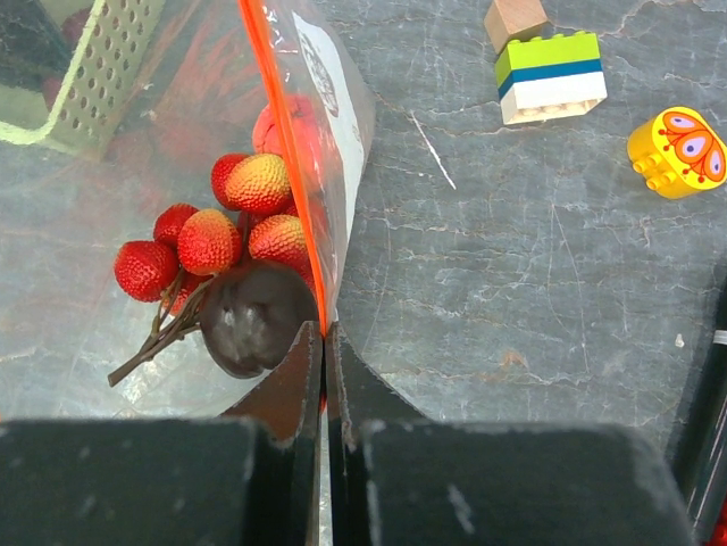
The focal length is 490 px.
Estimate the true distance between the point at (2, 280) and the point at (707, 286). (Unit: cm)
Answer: About 53.4 centimeters
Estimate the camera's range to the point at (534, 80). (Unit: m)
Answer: About 0.355 meters
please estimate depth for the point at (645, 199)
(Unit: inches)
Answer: About 15.1 inches
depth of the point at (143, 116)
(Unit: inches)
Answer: About 14.7 inches
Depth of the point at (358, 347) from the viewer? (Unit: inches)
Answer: About 14.4 inches
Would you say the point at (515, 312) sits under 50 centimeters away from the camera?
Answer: Yes
